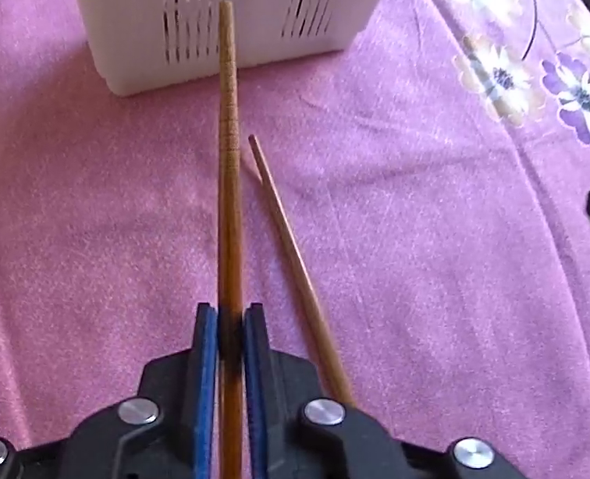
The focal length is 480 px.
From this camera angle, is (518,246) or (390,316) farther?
(518,246)

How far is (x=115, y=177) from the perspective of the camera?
0.197 meters

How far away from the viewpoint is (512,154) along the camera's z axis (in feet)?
0.799

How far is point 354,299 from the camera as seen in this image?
0.668 ft

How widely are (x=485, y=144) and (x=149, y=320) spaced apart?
0.189 metres

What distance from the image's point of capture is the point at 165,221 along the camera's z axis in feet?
0.642

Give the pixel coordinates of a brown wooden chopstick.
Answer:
[229, 175]

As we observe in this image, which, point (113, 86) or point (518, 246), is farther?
point (518, 246)

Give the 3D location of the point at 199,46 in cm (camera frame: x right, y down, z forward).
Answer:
(-3.9, -8.2, 18.9)

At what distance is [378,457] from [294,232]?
0.463 ft

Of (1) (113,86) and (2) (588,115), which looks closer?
(1) (113,86)

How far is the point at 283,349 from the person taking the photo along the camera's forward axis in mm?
192

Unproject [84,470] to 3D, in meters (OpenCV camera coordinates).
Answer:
(-0.031, 0.037, 0.063)

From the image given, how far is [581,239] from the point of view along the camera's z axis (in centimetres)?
23.9

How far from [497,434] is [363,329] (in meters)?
0.087

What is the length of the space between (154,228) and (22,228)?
5.9 centimetres

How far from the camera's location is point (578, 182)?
25.0 cm

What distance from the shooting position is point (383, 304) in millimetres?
206
